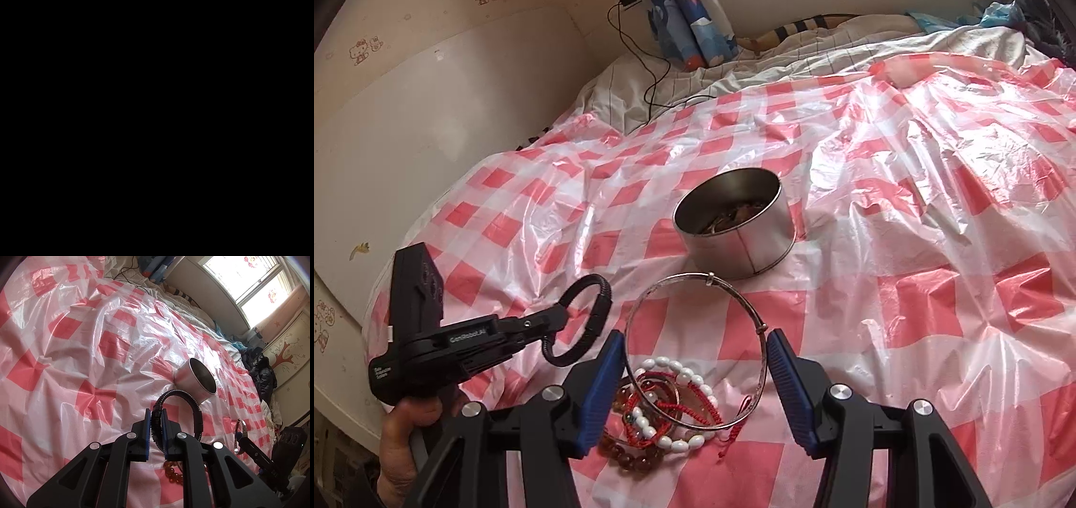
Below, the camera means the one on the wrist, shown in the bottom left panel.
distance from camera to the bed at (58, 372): 0.117 m
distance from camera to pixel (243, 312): 0.925 m
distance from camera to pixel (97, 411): 0.133 m
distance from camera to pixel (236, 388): 0.492 m
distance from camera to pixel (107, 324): 0.204 m
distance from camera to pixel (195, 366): 0.277 m
